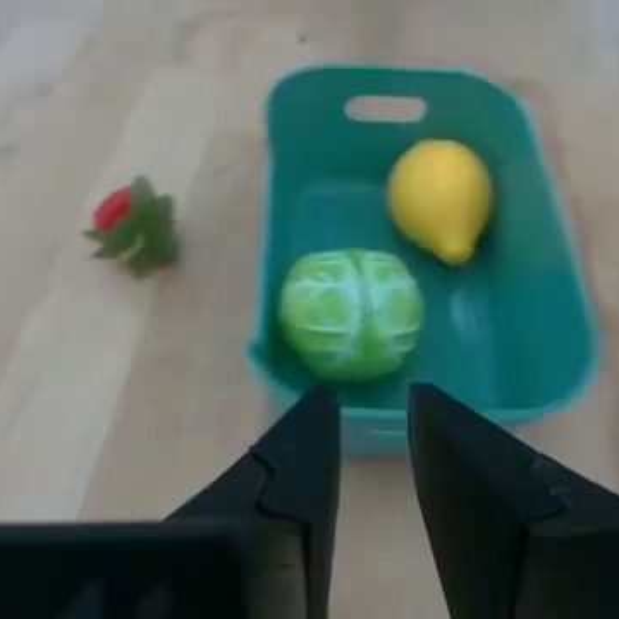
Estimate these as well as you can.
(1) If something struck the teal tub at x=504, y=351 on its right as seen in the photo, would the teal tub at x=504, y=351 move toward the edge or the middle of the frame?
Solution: the middle
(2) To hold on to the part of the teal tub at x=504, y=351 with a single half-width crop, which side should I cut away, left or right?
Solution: left
